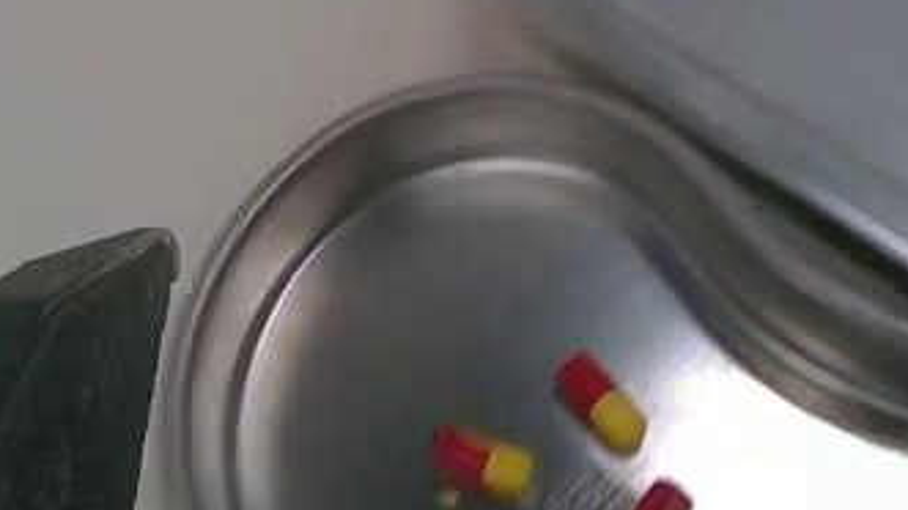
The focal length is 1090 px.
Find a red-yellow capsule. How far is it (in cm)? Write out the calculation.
Pixel: (470, 462)
Opposite edges: (432, 448), (533, 482)
Size in the image = √((533 - 432)² + (482 - 448)²) = 107 px
Physical size ≈ 1.8 cm
Depth = focal length · physical size / size in the image = 1090 · 1.8 / 107 = 18.3 cm
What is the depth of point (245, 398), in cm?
19.5
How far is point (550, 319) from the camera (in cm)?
19.7
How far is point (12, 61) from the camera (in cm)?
26.1
